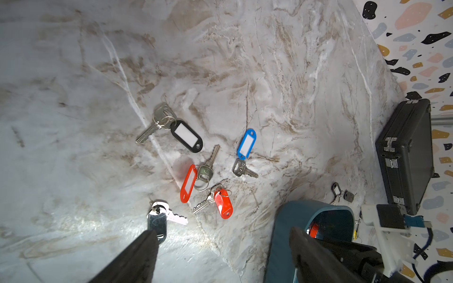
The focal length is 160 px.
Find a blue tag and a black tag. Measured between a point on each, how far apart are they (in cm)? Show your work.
Blue tag: pixel (249, 139), depth ≈ 24.9 cm
Black tag: pixel (183, 132), depth ≈ 19.9 cm
Offset across the image ≈ 9.1 cm
Depth offset = 24.9 - 19.9 = 5.0 cm
Straight-line distance = √(offset across the image² + depth offset²) = √(9.1² + 5.0²) = 10.4 cm
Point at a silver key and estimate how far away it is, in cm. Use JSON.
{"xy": [239, 168], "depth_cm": 24.9}
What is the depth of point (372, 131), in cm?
45.2
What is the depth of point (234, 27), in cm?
22.4
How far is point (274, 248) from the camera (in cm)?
29.0
